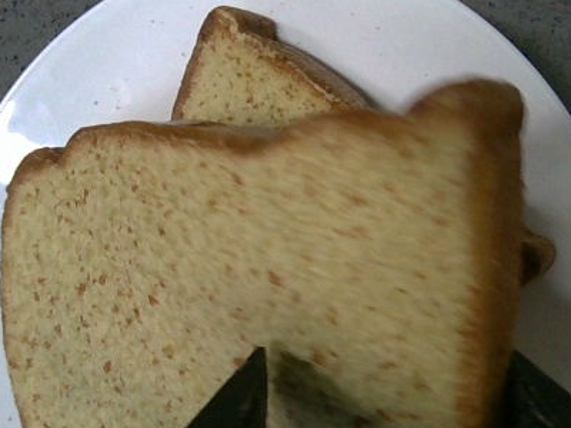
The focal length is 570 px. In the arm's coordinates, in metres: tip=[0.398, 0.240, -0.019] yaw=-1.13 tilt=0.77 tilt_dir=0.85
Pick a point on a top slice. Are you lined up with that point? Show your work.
Top slice: pixel (241, 271)
Going straight down, the gripper lands at: (370, 361)
Offset right in the image: about -0.025 m
Offset up in the image: about 0.016 m
Image right, in the arm's axes = (cos(yaw), sin(yaw)) = (cos(-1.13), sin(-1.13)) = (0.427, -0.904)
Image up, in the arm's axes = (-sin(yaw), cos(yaw)) = (0.904, 0.427)
Move = offset right * image right + offset up * image up = -0.025 * (0.427, -0.904) + 0.016 * (0.904, 0.427) = (0.004, 0.029) m
Target = tip + move = (0.398, 0.240) + (0.004, 0.029) = (0.402, 0.269) m
Distance to move = sqrt(0.004^2 + 0.029^2) = 0.029 m
Lined up (within 0.02 m)? 0.029 >= 0.02, so no
